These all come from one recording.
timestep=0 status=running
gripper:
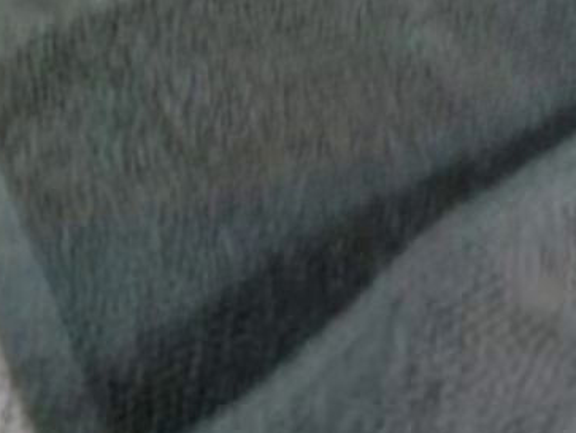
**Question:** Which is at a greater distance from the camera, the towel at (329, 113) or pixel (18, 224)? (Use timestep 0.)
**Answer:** the towel at (329, 113)

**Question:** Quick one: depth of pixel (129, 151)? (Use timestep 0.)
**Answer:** 0.103 m

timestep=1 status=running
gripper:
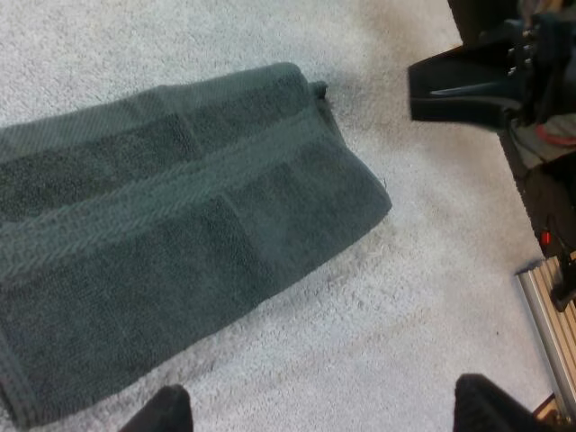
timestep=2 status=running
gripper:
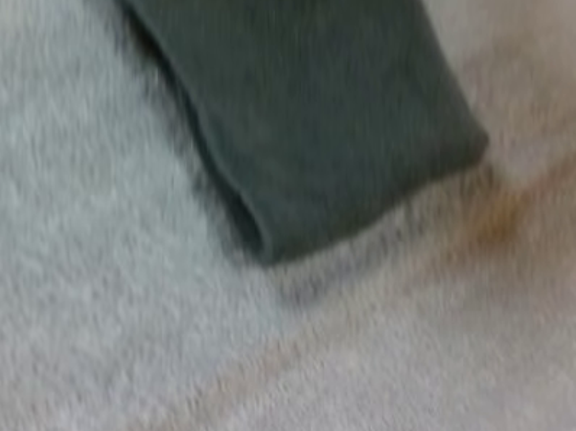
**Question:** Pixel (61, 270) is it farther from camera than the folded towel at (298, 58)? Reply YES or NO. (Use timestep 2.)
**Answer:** NO

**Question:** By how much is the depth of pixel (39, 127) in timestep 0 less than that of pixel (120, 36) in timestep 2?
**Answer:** 0.220 m

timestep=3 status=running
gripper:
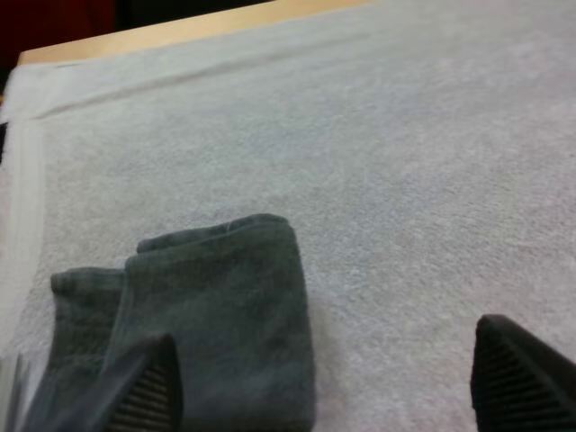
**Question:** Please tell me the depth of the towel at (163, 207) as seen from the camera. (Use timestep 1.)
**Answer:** 0.301 m

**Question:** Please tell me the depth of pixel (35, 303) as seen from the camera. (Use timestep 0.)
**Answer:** 0.102 m

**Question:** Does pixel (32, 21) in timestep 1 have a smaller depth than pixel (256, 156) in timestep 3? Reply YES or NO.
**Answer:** YES

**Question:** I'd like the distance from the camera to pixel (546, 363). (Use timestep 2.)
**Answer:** 0.390 m

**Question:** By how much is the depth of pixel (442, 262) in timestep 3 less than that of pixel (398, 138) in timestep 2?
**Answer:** 0.055 m

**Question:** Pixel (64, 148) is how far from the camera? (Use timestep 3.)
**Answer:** 0.420 m

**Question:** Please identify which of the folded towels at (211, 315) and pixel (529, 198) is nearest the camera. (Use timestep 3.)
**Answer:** the folded towels at (211, 315)

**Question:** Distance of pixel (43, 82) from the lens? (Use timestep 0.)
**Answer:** 0.099 m

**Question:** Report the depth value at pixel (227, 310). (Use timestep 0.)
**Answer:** 0.110 m

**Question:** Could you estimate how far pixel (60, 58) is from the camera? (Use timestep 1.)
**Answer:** 0.284 m

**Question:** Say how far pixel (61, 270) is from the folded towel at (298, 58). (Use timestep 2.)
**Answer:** 0.140 m

